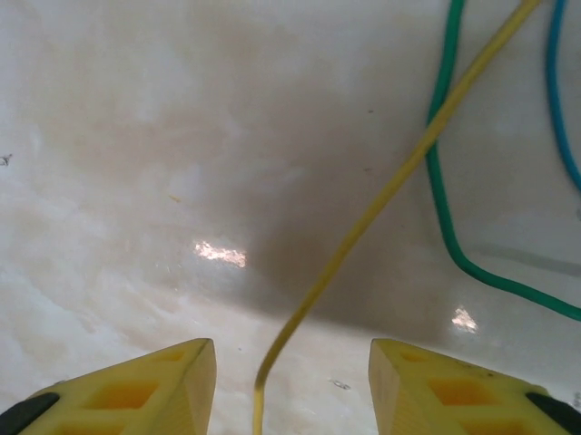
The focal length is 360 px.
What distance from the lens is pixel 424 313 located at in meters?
0.103

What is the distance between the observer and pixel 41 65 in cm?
10.9

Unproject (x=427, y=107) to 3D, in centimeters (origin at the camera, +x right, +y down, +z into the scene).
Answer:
(3.4, -2.8, 8.8)

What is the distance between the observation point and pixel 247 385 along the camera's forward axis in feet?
0.406

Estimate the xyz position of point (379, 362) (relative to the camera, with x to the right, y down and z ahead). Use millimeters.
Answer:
(21, 33, 84)

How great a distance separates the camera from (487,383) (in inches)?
2.64

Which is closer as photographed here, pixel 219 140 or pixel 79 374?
pixel 219 140

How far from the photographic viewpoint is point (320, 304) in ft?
0.359

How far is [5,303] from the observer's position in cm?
13.9

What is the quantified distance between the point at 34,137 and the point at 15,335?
8.3 cm

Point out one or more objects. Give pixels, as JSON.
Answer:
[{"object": "yellow cable", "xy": [386, 195]}]

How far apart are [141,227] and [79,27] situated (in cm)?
6.1

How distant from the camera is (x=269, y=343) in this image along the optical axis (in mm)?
117

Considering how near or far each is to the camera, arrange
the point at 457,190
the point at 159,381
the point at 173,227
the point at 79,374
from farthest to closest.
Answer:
the point at 79,374 → the point at 173,227 → the point at 457,190 → the point at 159,381

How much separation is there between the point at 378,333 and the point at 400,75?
73 millimetres

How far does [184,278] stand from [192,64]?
0.216ft

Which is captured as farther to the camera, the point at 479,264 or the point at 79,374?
the point at 79,374

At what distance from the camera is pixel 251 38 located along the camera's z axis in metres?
0.093
